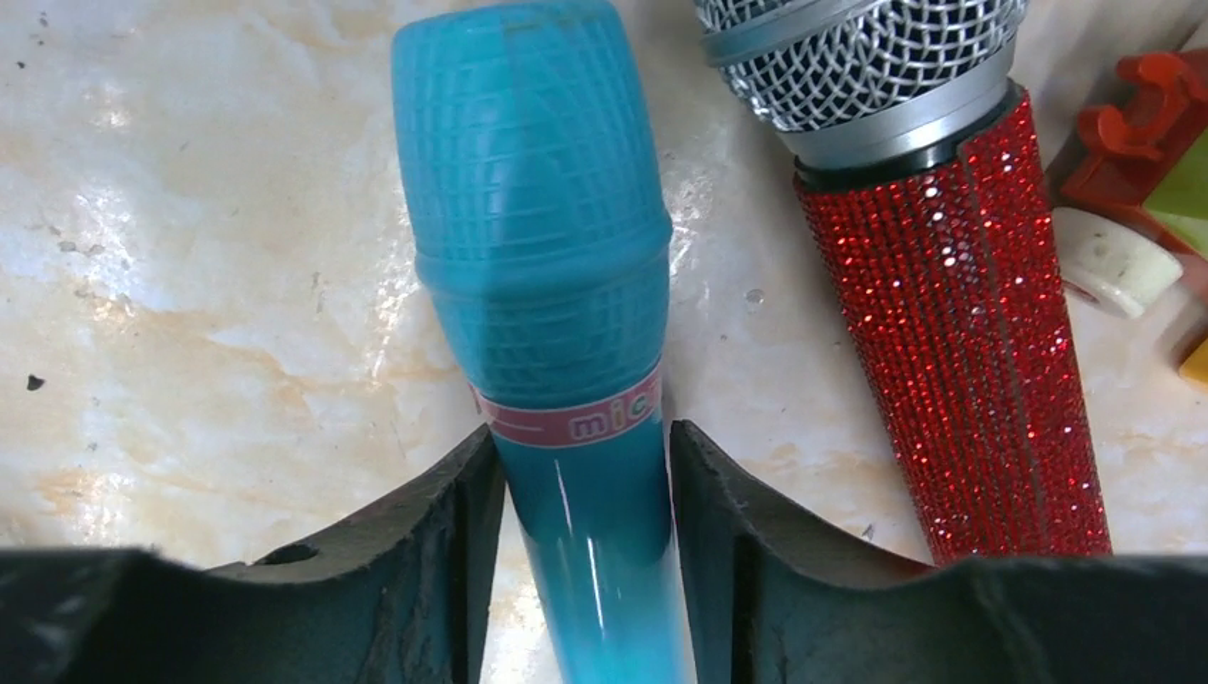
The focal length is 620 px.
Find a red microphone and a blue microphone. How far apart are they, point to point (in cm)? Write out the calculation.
Red microphone: at (948, 328), depth ≈ 11.1 cm
Blue microphone: at (542, 257), depth ≈ 9.2 cm
Gap in the image plane ≈ 7.2 cm
Depth gap = 11.1 - 9.2 = 1.9 cm
Distance = √(gap in the image plane² + depth gap²) = √(7.2² + 1.9²) = 7.4 cm
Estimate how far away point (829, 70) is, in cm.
8.6
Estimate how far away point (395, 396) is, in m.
0.145
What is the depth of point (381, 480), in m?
0.153
